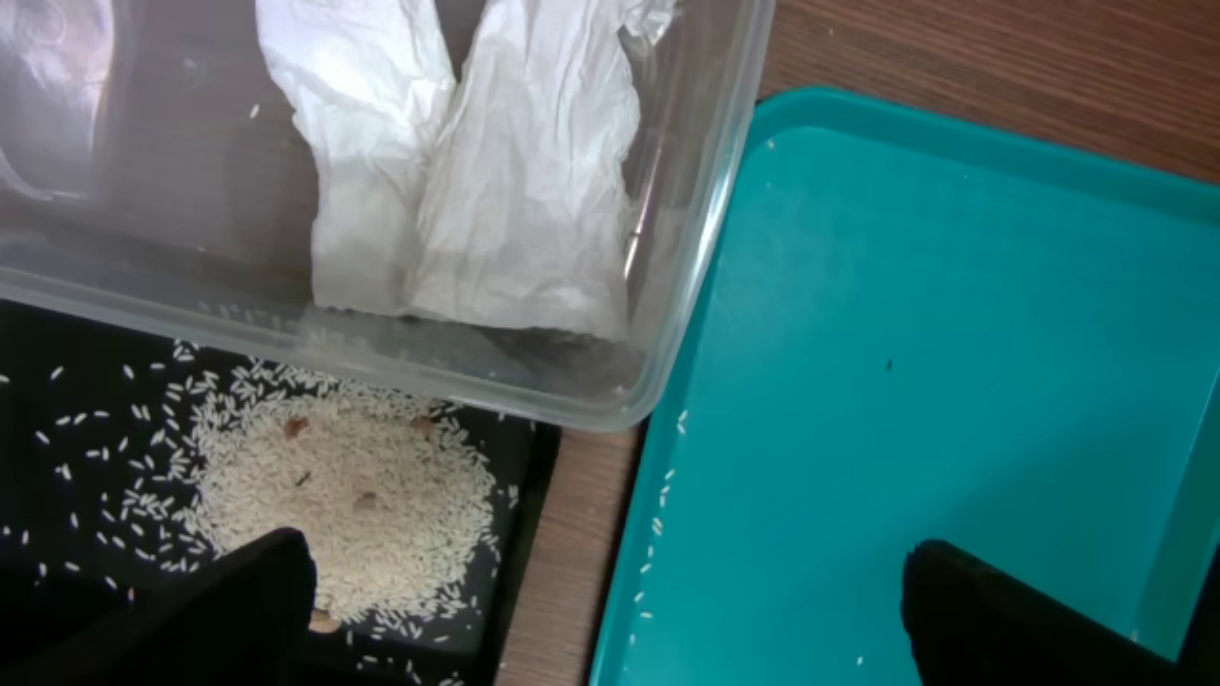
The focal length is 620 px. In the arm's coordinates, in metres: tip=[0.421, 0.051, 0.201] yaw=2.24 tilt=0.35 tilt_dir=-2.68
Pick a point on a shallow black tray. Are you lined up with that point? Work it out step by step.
Shallow black tray: pixel (48, 340)
Where the gripper would land: (583, 414)
Offset right in the picture ≈ -0.239 m
Offset up in the picture ≈ 0.013 m
Picture right, in the arm's axes = (cos(yaw), sin(yaw)) = (cos(2.24), sin(2.24)) = (-0.620, 0.784)
Picture up, in the arm's axes = (-sin(yaw), cos(yaw)) = (-0.784, -0.620)
Move = offset right * picture right + offset up * picture up = -0.239 * (-0.620, 0.784) + 0.013 * (-0.784, -0.620) = (0.138, -0.195) m
Target = tip + move = (0.421, 0.051) + (0.138, -0.195) = (0.559, -0.144) m
Length of the move = sqrt(0.138^2 + (-0.195)^2) = 0.239 m
Lined up (within 0.02 m)? 0.239 >= 0.02, so no
